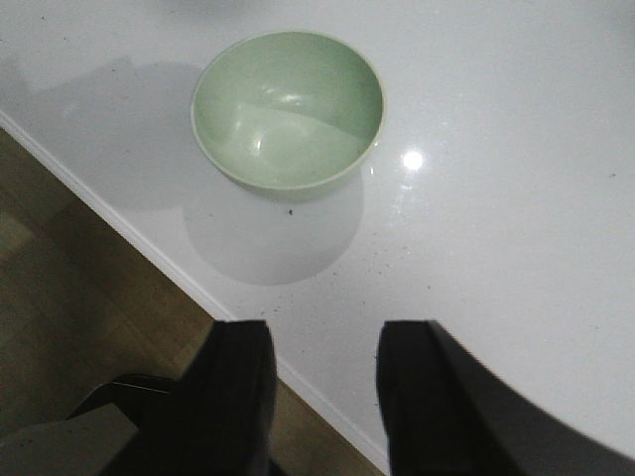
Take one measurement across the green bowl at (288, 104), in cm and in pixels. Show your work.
Actual size ≈ 12.9 cm
Opposite edges: (193, 95), (379, 128)
Apparent size = √((379 - 193)² + (128 - 95)²) = 189 px
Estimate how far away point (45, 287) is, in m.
1.122
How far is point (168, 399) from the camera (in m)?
0.085
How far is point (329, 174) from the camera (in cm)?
37.7
